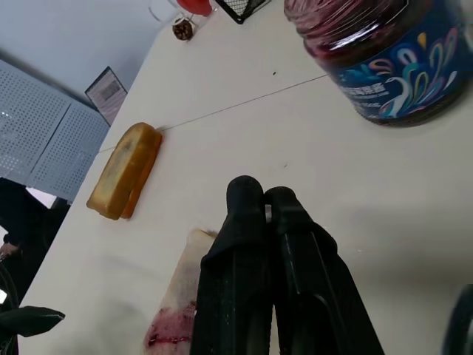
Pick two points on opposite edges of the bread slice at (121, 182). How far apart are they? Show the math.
Real size ~ 13.4 cm
Endpoints: (105, 216), (150, 127)
Size in pixels = sqrt((150 - 105)**2 + (216 - 127)**2) = 100 px
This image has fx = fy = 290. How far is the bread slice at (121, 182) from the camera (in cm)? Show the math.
Depth = focal length * real size / size in pixels = 290 * 13.4 / 100 = 38.9 cm
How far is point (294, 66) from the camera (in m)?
0.258
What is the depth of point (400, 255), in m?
0.129
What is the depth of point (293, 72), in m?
0.254
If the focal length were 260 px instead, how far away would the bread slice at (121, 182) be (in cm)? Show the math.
Depth = focal length * real size / size in pixels = 260 * 13.4 / 100 = 34.8 cm
